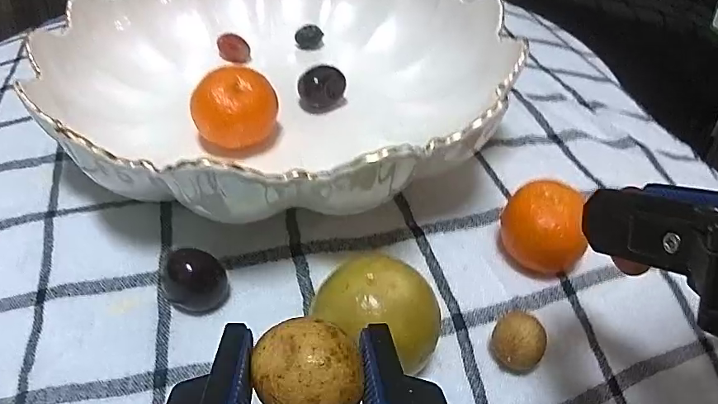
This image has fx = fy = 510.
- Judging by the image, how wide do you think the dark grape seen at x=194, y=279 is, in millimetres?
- 27 mm
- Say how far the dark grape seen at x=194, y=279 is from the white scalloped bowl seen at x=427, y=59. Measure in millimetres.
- 219 mm
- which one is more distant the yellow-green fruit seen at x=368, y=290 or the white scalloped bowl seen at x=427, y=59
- The white scalloped bowl
